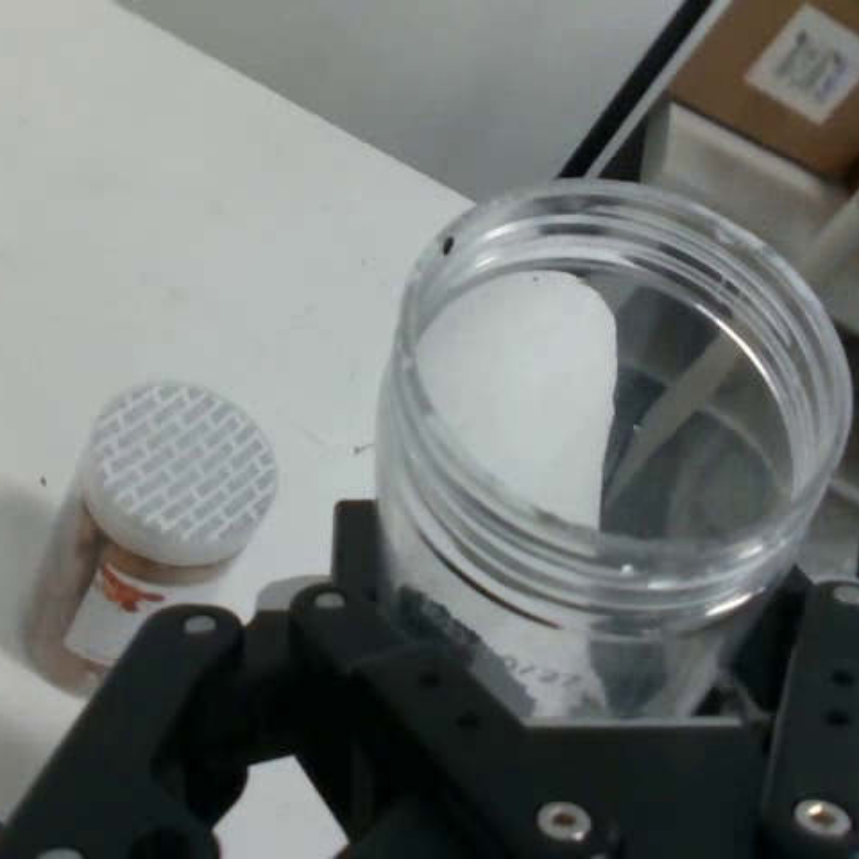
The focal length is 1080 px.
From the viewpoint of this photo, the white perforated lid is 13in away.
The z-distance from the camera to the cardboard box is 44in.
The straight-line distance between the white perforated lid at pixel (169, 510) and the cardboard box at pixel (800, 74) is 40in.
